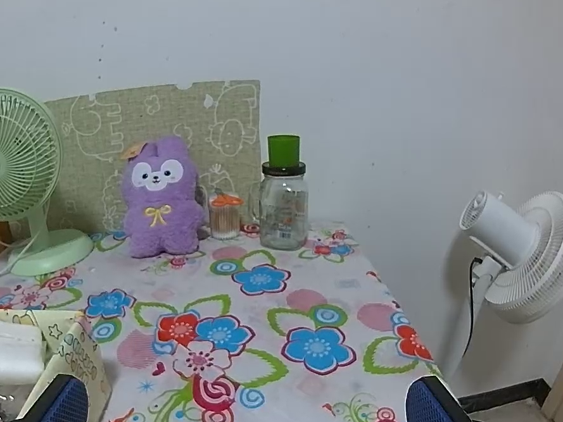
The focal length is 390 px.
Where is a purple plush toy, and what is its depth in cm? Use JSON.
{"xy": [159, 178], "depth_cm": 64.9}
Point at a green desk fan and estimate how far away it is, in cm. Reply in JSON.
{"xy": [0, 147], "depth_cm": 47.8}
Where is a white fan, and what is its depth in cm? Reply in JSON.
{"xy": [539, 244], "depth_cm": 59.9}
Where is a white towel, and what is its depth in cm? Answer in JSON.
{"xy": [4, 353], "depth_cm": 25.6}
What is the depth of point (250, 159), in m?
0.739
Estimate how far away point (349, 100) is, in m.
0.690
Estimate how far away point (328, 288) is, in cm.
54.2
